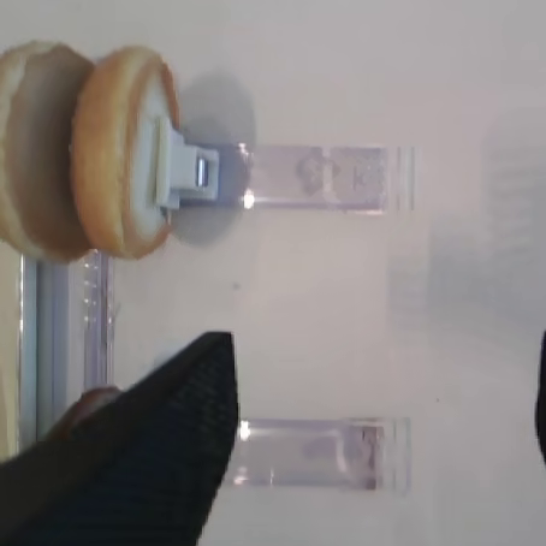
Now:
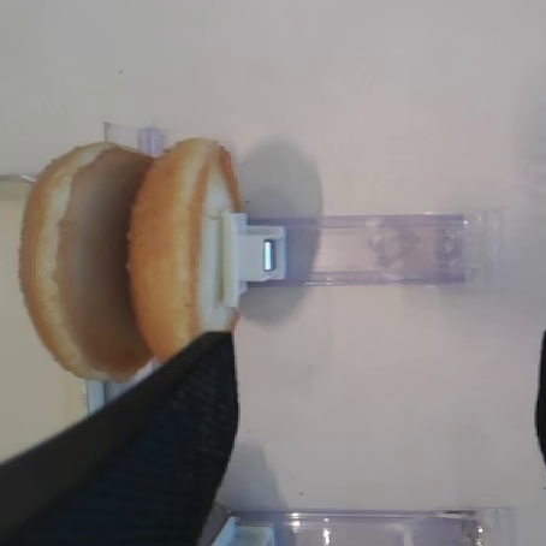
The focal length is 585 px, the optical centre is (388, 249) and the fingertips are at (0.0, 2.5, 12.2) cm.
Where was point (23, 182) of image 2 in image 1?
out of view
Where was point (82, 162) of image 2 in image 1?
[36, 51]
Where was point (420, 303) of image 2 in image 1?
[340, 233]
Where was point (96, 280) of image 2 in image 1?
[40, 160]
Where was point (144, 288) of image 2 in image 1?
[82, 163]
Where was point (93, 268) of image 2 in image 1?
[37, 148]
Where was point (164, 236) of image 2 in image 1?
[104, 116]
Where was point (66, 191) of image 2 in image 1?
[20, 71]
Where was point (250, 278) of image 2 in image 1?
[182, 181]
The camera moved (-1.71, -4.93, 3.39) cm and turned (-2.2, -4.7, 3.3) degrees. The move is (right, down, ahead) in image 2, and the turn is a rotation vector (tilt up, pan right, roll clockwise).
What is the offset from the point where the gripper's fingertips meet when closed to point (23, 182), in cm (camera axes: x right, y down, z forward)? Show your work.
Same point in image 1: out of view, so can't triangulate
Depth: about 29.1 cm
Right of the camera: about -17.9 cm
Down from the camera: about -3.3 cm
Offset = (right, down, depth) - fingertips = (-17.9, -3.3, 29.1) - (0.0, 2.5, 12.2) = (-17.9, -5.8, 16.9) cm
If I closed now, would that point be between the fingertips? no
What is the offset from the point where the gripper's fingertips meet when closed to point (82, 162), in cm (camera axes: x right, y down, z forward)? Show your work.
Same point in image 1: (36, 51)
Lens distortion: small
With the camera's turn undone = (36, 51) rotated by (2.2, 4.7, -3.3) degrees = (84, 54)
Parallax in y = 54 - 162 = -108 px
Pixels from centre = 54 - 249 = -195 px
Depth = (focal length * move down - pixels from centre * move ahead) / parallax = (585 * (-4.93) - (-195) * 3.39) / (-108) = (-2884.05 - (-661.05)) / (-108) = -2223 / (-108) = 20.6 cm
Right of the camera = (x - centre x) * depth / focal length = (82 - 388) * 20.6 / 585 = -10.8 cm
Down from the camera = (y - centre y) * depth / focal length = (162 - 249) * 20.6 / 585 = -3.1 cm
Offset = (right, down, depth) - fingertips = (-10.8, -3.1, 20.6) - (0.0, 2.5, 12.2) = (-10.8, -5.6, 8.4) cm
If I closed now, would that point be between the fingertips? no
